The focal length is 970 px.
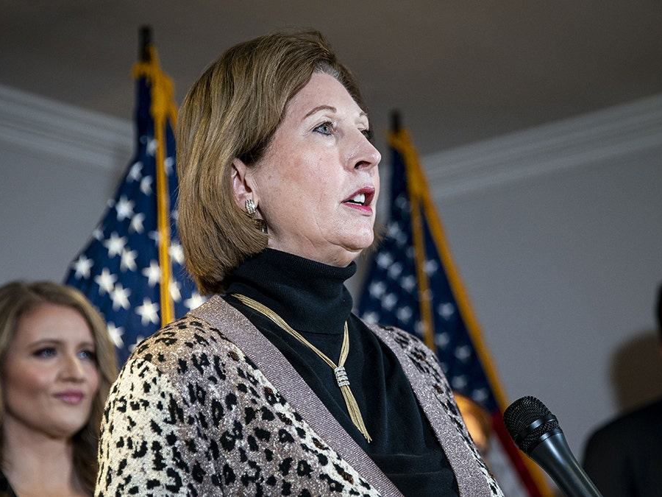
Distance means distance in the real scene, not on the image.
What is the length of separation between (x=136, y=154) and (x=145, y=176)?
3.4 inches

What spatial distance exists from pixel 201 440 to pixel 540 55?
3.39m

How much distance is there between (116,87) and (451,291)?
181 centimetres

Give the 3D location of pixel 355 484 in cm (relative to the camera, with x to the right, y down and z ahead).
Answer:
(3, 27, 109)

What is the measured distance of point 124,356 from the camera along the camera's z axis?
10.9 feet

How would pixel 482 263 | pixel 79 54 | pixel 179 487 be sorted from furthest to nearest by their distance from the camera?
pixel 482 263, pixel 79 54, pixel 179 487

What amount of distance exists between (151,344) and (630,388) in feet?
13.5

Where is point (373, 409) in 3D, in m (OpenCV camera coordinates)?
(0.06, 0.21, 1.27)

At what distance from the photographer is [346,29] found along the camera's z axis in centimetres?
377

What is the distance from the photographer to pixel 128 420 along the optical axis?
3.46 feet

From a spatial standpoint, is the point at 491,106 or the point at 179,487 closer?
the point at 179,487

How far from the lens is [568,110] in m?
4.81

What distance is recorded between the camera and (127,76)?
4.12 meters

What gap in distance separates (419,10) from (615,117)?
5.45 ft

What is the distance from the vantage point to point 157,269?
11.3ft

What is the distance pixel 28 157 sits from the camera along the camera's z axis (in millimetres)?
4331

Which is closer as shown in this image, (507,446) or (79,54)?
(79,54)

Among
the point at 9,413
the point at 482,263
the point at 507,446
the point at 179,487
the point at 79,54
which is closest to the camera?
the point at 179,487

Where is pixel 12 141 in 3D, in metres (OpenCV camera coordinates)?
(-1.40, -0.47, 4.26)

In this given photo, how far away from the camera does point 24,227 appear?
425 centimetres

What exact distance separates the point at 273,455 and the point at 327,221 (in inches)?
13.6

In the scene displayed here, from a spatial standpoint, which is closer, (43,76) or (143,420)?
(143,420)

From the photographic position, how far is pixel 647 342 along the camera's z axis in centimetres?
479
